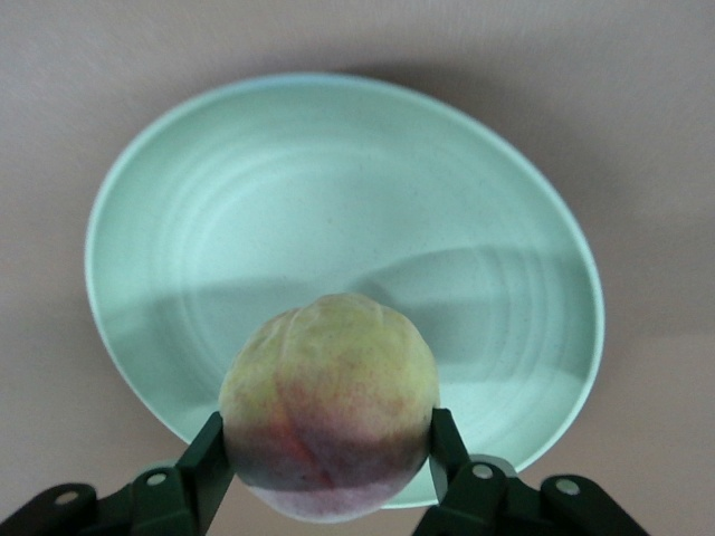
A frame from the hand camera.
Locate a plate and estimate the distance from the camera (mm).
(336, 213), 185 mm
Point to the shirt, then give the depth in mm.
Shirt not found
